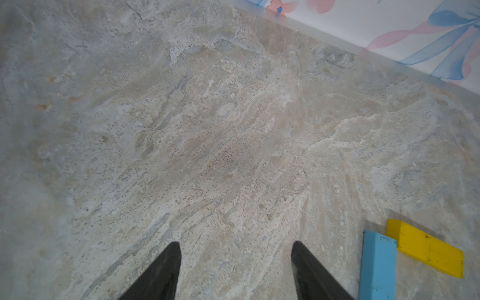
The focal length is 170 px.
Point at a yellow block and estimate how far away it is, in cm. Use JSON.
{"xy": [417, 244], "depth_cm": 19.3}
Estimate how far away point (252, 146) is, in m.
0.196
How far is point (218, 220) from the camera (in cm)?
17.2
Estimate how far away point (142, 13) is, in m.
0.205
